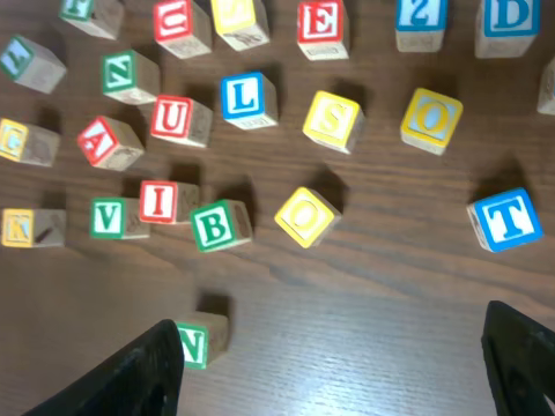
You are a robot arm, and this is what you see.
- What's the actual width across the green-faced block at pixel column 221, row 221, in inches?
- Approximately 1.5 inches.
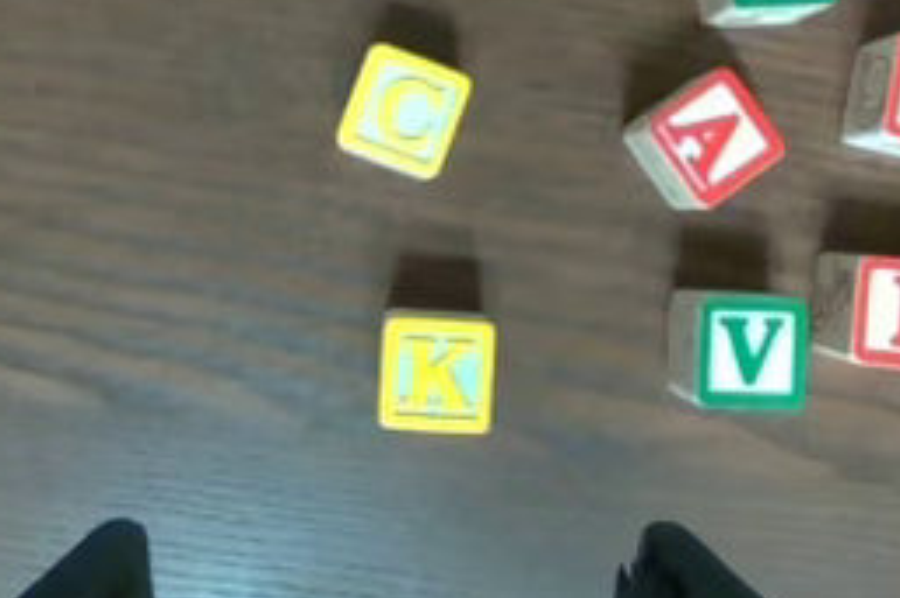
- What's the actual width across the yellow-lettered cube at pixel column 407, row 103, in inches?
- Approximately 1.2 inches.
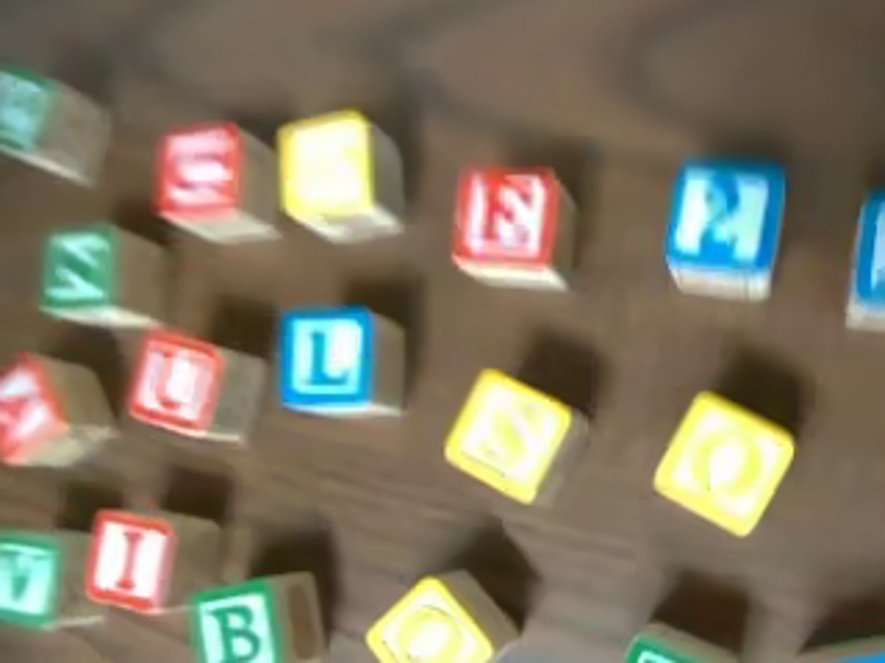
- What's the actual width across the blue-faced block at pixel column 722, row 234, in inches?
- Approximately 1.2 inches.
